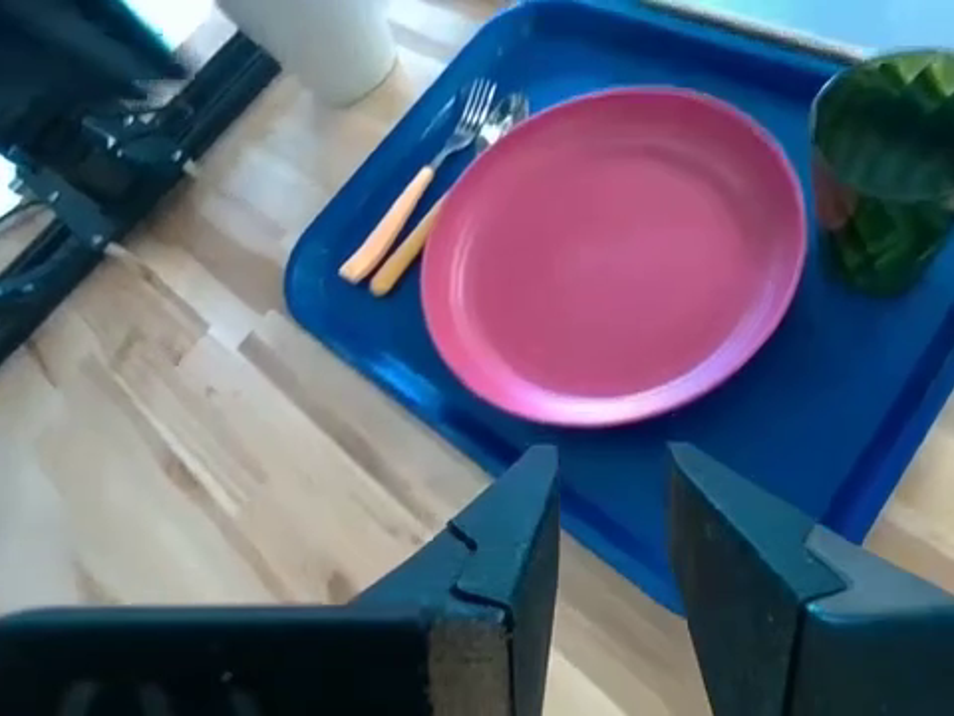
> Which way should the camera pan to push the tray at (815, 420) further from the centre of the view, right or left?
left
> Packing a shelf left to right in the order shown in the photo, does the fork at (476, 110) go in before or after the green cup at (913, 116)?
before
> Claim one: the fork at (476, 110) sits left of the green cup at (913, 116). Claim two: the fork at (476, 110) sits right of the green cup at (913, 116). Which claim is false, the first claim or the second claim?
the second claim
